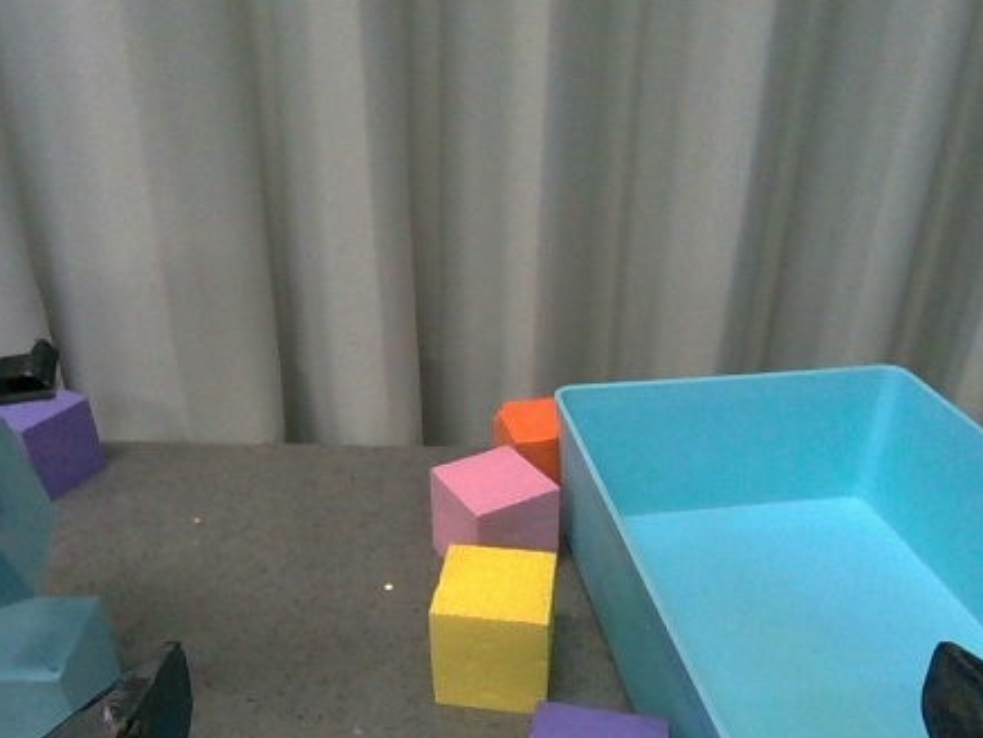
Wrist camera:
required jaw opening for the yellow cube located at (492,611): 2.4 in.
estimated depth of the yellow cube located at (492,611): 17.2 in.
